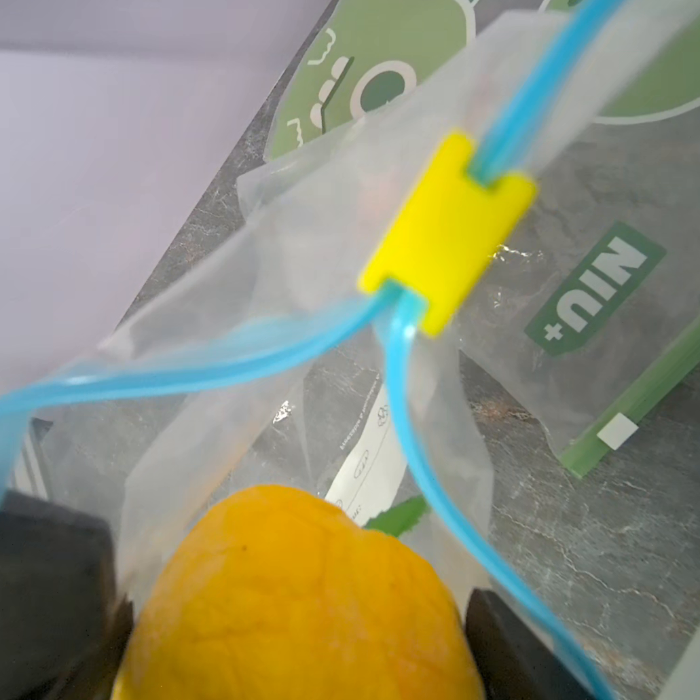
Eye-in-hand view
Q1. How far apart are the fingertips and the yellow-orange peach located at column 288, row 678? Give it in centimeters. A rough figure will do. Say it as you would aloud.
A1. Three centimetres.

